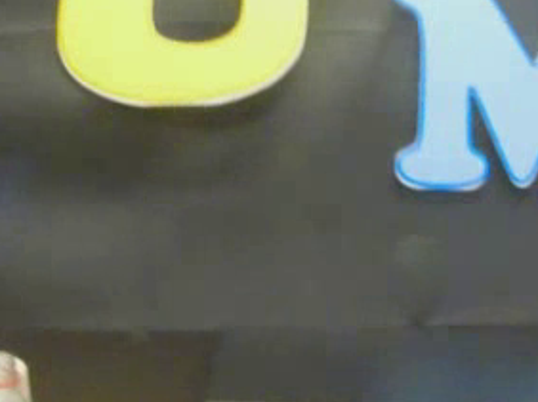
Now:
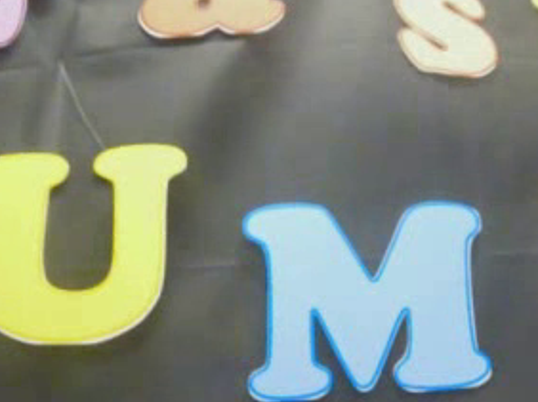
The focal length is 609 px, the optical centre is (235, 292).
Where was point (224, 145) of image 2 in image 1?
out of view
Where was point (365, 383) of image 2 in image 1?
[522, 178]
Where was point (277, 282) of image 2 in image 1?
[430, 53]
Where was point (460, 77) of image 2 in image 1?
out of view
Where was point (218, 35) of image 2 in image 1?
out of view
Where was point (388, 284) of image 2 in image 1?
out of view
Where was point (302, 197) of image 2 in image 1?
out of view
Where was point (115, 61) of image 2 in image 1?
out of view
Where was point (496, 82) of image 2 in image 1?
out of view
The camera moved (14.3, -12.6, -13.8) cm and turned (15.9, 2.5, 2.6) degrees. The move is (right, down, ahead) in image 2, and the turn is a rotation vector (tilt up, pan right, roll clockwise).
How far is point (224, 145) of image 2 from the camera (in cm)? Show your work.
In image 1: out of view, so can't triangulate
Estimated depth ≈ 96.1 cm
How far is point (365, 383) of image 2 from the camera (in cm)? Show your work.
In image 1: (522, 178)
Lens distortion: too large to triangulate
Estimated depth ≈ 87.4 cm
